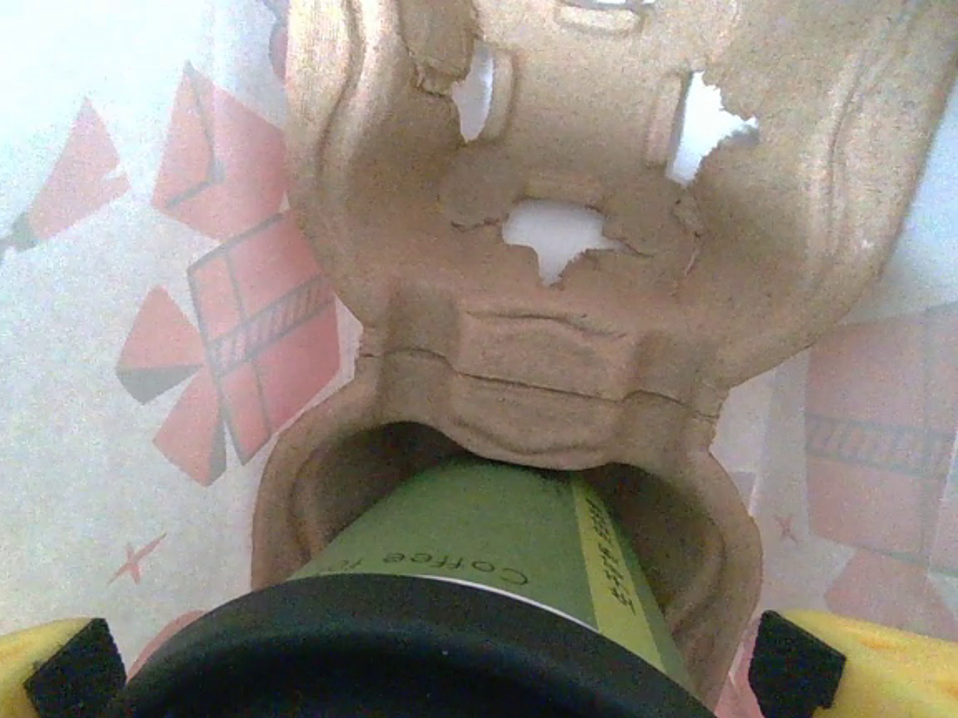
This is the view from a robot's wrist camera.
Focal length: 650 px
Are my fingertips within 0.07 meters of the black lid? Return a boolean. True
